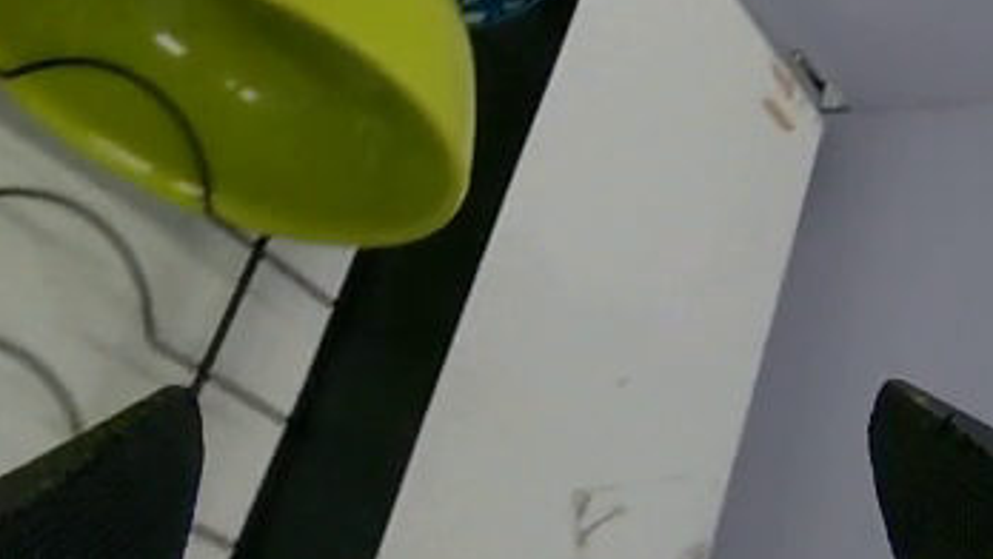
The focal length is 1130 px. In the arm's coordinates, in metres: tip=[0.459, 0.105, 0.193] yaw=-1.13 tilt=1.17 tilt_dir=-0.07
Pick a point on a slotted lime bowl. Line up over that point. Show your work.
Slotted lime bowl: at (221, 29)
Spot straight below the gripper: (10, 348)
Offset right in the picture ≈ 0.036 m
Offset up in the picture ≈ 0.076 m
Picture right, in the arm's axes = (cos(yaw), sin(yaw)) = (cos(-1.13), sin(-1.13)) = (0.427, -0.904)
Picture up, in the arm's axes = (-sin(yaw), cos(yaw)) = (0.904, 0.427)
Move = offset right × picture right + offset up × picture up = 0.036 × (0.427, -0.904) + 0.076 × (0.904, 0.427) = (0.084, 0.000) m
Goal = tip + move = (0.459, 0.105) + (0.084, 0.000) = (0.543, 0.105) m
Length of the move = √(0.084² + 0.000²) = 0.084 m
Lined up before the move (within 0.02 m)? 0.084 ≥ 0.02, so no
